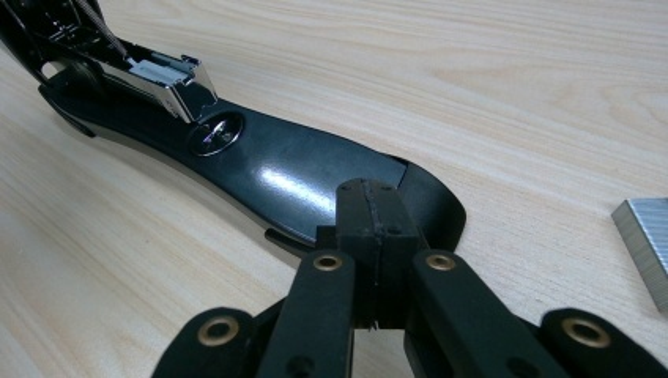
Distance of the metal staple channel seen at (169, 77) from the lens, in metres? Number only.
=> 0.131
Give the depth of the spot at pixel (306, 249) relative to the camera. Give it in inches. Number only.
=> 4.6
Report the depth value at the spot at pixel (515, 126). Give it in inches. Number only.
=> 5.9
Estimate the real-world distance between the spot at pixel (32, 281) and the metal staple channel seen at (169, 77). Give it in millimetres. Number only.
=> 101
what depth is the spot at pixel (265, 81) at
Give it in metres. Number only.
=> 0.195
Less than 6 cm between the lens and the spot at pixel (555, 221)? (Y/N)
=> N
